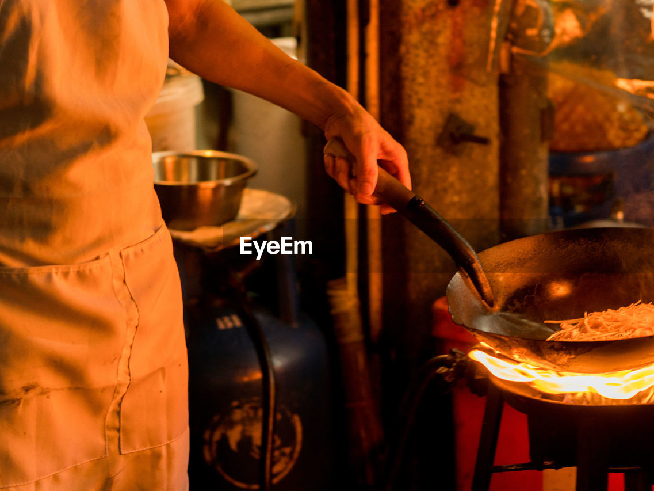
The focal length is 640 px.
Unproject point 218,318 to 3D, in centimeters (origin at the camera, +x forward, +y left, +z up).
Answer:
(258, 43, -29)

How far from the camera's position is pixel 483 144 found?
106 inches

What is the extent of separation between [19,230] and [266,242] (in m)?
1.55

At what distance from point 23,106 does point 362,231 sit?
198 centimetres

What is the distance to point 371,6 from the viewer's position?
105 inches

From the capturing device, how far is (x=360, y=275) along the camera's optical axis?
3036mm

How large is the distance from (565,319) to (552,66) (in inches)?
56.3

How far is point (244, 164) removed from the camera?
280cm

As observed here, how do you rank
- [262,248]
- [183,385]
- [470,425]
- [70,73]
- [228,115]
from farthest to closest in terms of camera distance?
[228,115] > [262,248] > [470,425] > [183,385] > [70,73]

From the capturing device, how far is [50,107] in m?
1.14

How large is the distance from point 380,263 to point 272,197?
1.91 ft

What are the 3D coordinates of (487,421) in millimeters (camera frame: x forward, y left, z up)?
(1621, -405, -444)

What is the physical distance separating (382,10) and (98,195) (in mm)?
1775

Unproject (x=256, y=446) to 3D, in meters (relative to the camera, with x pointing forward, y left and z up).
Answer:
(2.52, 0.28, -0.79)

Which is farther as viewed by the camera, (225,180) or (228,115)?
(228,115)

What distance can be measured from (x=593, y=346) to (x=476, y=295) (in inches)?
15.7

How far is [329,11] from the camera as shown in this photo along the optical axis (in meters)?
2.92

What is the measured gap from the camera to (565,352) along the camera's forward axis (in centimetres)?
128

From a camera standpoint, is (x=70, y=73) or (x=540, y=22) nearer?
(x=70, y=73)

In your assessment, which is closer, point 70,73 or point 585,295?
point 70,73

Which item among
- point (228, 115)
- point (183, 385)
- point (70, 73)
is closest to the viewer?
point (70, 73)

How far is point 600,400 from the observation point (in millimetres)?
1412

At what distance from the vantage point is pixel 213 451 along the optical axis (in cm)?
252
